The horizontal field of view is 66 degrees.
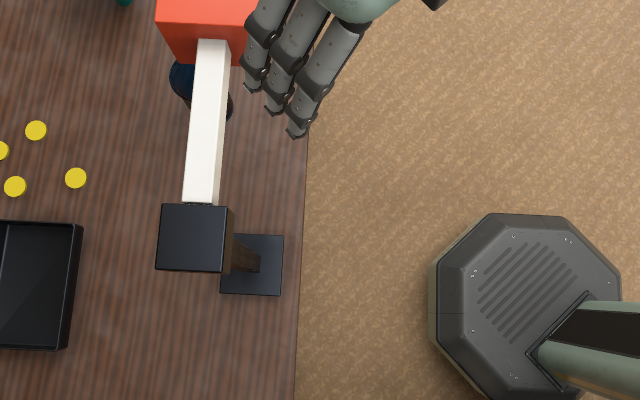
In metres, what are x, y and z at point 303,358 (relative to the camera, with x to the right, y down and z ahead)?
(-0.052, 0.502, 1.562)

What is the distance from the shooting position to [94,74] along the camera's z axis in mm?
877

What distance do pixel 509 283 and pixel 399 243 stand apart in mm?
386

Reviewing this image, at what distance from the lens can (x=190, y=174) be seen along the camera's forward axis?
0.422 metres

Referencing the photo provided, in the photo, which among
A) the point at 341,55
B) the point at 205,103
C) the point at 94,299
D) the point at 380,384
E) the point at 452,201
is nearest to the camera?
the point at 341,55

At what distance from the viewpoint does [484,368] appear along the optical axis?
4.392 feet

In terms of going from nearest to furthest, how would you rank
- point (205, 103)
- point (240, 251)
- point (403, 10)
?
point (205, 103) < point (240, 251) < point (403, 10)

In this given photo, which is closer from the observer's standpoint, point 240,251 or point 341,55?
point 341,55

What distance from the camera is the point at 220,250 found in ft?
1.330

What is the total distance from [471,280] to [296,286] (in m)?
0.716

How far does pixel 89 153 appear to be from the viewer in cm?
85.1

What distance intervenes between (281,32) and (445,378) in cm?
148.1

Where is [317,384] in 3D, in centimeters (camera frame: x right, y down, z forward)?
(-0.8, 57.9, 154.8)

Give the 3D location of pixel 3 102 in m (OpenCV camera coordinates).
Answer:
(-0.555, -0.171, 0.865)

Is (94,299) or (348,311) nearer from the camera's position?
(94,299)

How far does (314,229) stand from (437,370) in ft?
1.948

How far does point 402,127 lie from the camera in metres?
1.705

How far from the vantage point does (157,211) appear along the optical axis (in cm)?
83.4

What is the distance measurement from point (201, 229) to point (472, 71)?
1558 millimetres

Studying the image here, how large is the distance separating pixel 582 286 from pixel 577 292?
0.074ft

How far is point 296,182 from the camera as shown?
0.846 metres

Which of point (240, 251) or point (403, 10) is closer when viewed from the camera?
point (240, 251)

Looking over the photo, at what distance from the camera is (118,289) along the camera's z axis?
2.657 ft
